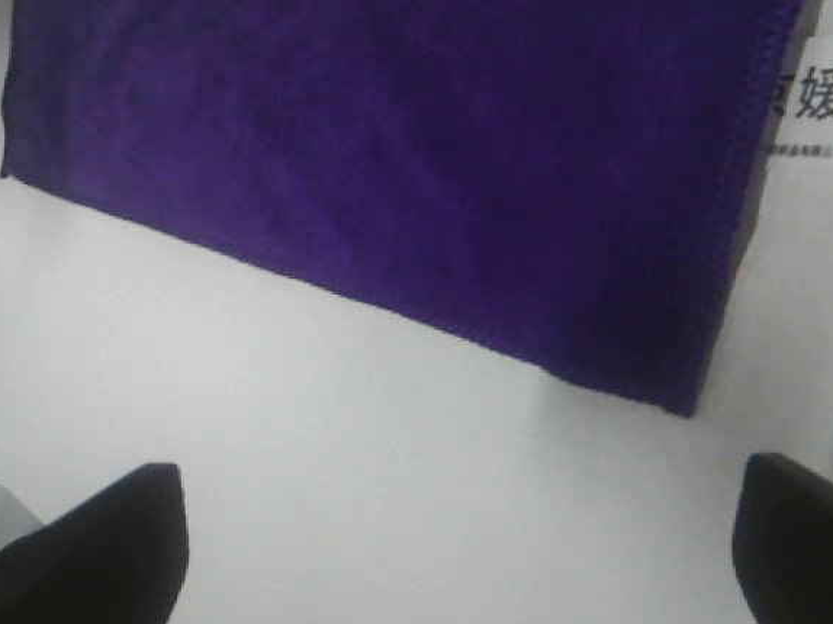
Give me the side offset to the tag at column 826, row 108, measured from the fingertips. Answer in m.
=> The lateral move that lines the hand up with the tag at column 826, row 108 is 0.066 metres right.
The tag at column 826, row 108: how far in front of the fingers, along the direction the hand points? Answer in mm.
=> The along-axis distance from the fingertips to the tag at column 826, row 108 works out to 33 millimetres.
